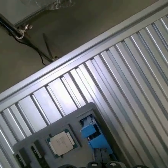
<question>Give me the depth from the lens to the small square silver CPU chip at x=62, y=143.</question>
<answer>I'd say 314 millimeters.</answer>
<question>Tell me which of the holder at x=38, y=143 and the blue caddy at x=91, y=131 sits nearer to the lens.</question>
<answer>The blue caddy, I think.</answer>
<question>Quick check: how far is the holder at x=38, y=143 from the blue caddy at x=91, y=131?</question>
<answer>Just about 195 millimeters.</answer>
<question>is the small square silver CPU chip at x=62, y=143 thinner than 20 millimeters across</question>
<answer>no</answer>
